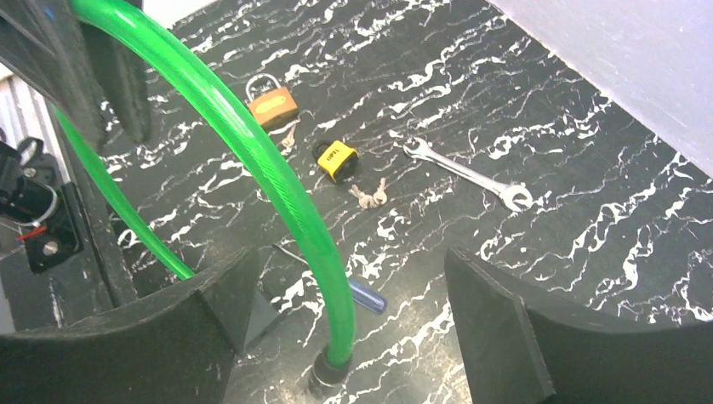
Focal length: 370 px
The estimated depth of the spot at x=690, y=104 from the camera is 45.1 cm.
The Euclidean distance from the spot at x=690, y=104 to the spot at x=406, y=218 measures 37.6 cm.
The camera sees the spot at x=90, y=306 at a depth of 48.3 cm.
